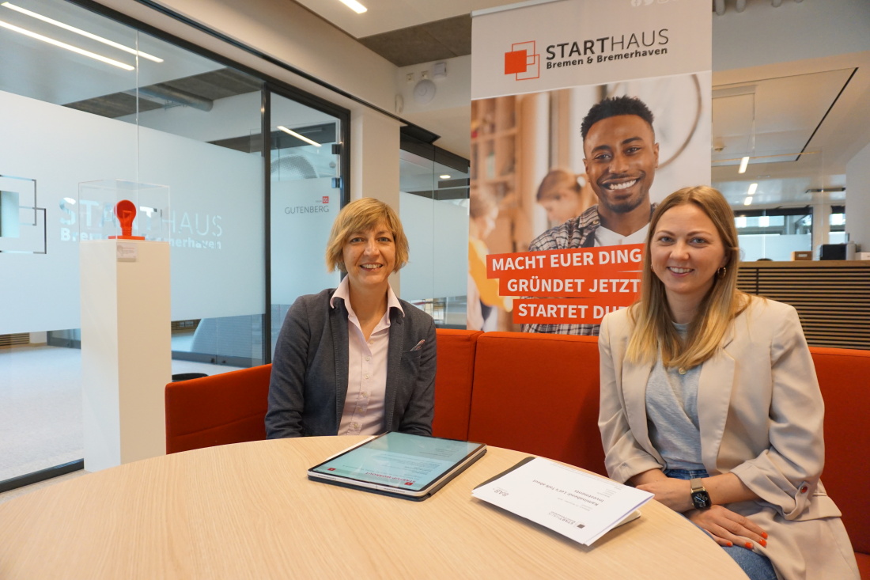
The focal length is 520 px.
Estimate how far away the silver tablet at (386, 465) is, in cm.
110.6
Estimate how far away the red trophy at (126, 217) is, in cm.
283.6
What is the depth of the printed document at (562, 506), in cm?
94.8
